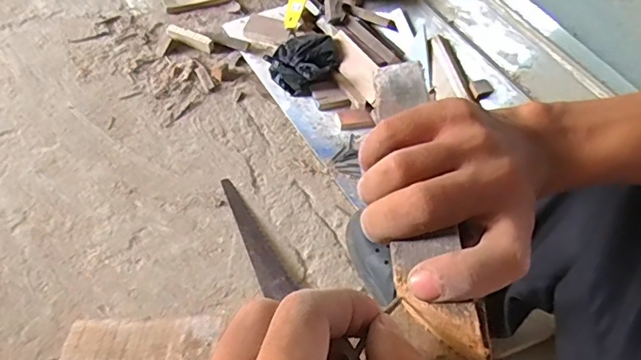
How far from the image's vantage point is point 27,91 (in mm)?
997

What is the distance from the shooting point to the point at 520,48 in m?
0.909

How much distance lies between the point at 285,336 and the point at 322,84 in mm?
889

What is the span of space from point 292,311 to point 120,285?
0.709m

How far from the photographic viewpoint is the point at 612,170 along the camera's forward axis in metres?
0.293

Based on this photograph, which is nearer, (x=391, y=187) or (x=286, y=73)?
(x=391, y=187)

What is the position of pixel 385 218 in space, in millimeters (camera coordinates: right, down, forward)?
(29, 17, 227)

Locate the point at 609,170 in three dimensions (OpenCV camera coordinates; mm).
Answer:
(164, -6, 293)

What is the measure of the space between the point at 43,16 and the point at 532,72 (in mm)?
1009

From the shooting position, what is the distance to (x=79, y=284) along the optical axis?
31.22 inches

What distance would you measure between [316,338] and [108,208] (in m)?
0.793

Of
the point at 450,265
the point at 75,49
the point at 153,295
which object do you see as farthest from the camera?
the point at 75,49

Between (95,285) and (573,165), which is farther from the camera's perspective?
(95,285)

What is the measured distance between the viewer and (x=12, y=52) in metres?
1.054

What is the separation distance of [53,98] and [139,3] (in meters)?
0.309

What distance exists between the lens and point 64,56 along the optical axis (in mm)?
1053

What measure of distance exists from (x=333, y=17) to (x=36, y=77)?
0.602 m

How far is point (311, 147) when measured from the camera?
964 mm

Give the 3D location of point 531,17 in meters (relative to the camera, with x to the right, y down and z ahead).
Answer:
(0.366, -0.281, 0.896)

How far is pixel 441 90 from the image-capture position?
96.1cm

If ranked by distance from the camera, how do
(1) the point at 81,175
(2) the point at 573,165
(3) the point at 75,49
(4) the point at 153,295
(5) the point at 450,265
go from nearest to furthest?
(5) the point at 450,265 < (2) the point at 573,165 < (4) the point at 153,295 < (1) the point at 81,175 < (3) the point at 75,49

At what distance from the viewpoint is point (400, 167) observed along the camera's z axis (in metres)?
0.236
